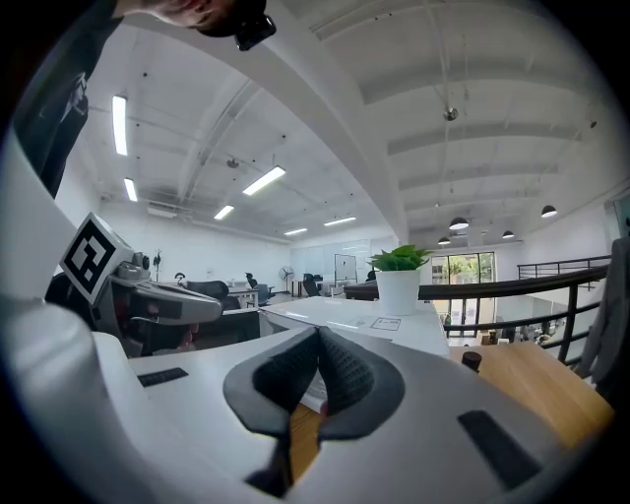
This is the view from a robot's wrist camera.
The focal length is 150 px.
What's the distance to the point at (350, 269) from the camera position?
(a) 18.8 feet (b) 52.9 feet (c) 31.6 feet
a
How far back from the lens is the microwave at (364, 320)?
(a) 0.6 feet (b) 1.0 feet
b
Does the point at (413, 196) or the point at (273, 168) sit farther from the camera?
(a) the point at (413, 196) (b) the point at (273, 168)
a
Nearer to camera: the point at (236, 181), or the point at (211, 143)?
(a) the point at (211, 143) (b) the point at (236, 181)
a
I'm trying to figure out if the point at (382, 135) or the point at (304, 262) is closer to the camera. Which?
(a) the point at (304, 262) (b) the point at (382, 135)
b
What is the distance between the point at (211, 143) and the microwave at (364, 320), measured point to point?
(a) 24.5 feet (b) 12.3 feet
b
